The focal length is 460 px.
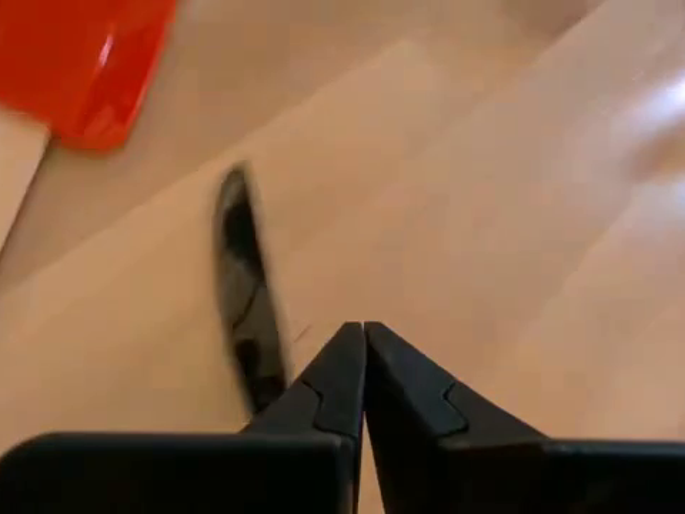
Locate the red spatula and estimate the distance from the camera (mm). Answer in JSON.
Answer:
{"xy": [56, 57], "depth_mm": 148}

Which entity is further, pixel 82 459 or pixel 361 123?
pixel 361 123

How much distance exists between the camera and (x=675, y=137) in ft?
0.921

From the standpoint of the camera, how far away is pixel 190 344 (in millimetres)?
157

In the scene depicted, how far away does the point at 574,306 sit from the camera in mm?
227

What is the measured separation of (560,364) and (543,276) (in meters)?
0.041

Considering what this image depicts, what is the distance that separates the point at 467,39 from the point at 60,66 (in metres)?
0.182

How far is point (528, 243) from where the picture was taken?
223 millimetres

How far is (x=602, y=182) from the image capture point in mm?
250

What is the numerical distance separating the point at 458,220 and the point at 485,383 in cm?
7.2

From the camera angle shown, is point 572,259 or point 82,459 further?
point 572,259

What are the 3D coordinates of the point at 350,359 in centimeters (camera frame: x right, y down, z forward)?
(0.1, 1.8, 8.3)

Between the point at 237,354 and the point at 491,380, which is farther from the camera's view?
the point at 491,380

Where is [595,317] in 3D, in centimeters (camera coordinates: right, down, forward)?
(12.3, 3.0, 23.1)

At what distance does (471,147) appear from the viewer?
8.67 inches

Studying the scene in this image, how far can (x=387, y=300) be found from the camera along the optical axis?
0.189m

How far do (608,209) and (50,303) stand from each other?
0.259 metres

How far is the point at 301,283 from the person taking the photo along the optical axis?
0.578 ft
